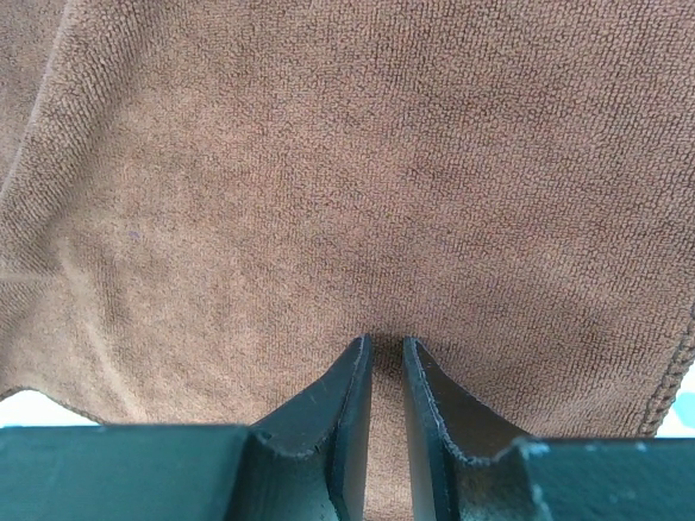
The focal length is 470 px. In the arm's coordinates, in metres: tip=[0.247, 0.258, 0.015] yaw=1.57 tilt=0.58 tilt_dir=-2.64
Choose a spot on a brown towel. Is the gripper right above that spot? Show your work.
Brown towel: at (250, 184)
Spot straight below the gripper: (387, 346)
Offset right in the picture ≈ -0.044 m
Offset up in the picture ≈ 0.050 m
Picture right, in the arm's axes = (cos(yaw), sin(yaw)) = (cos(1.57), sin(1.57)) = (0.001, 1.000)
Picture up, in the arm's axes = (-sin(yaw), cos(yaw)) = (-1.000, 0.001)
Move = offset right × picture right + offset up × picture up = -0.044 × (0.001, 1.000) + 0.050 × (-1.000, 0.001) = (-0.050, -0.044) m
New position = tip + move = (0.247, 0.258) + (-0.050, -0.044) = (0.197, 0.214) m
Distance to move = √((-0.050)² + (-0.044)²) = 0.067 m
Lined up (within 0.02 m)? 0.067 ≥ 0.02, so no
